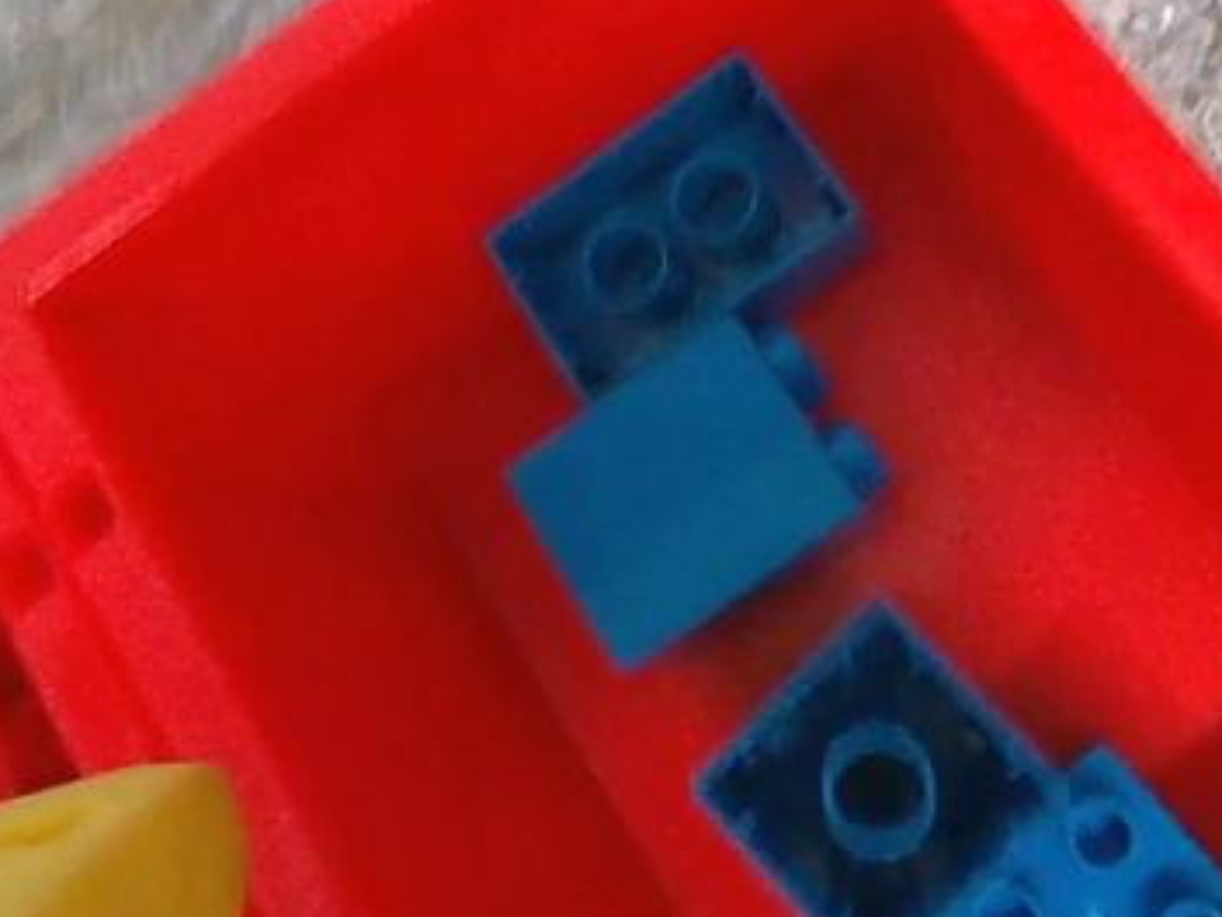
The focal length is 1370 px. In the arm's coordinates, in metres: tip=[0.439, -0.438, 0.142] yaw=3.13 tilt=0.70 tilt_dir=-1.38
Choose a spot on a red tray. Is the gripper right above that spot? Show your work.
Red tray: pixel (1143, 237)
Spot straight below the gripper: (916, 751)
Error right in the image ≈ 0.028 m
Error up in the image ≈ 0.051 m
Image right, in the arm's axes = (cos(yaw), sin(yaw)) = (cos(3.13), sin(3.13)) = (-1.000, 0.012)
Image up, in the arm's axes = (-sin(yaw), cos(yaw)) = (-0.012, -1.000)
Move = error right × image right + error up × image up = 0.028 × (-1.000, 0.012) + 0.051 × (-0.012, -1.000) = (-0.029, -0.051) m
Target = tip + move = (0.439, -0.438) + (-0.029, -0.051) = (0.410, -0.489) m
Distance to move = √((-0.029)² + (-0.051)²) = 0.059 m
Lined up (within 0.02 m)? 0.059 ≥ 0.02, so no
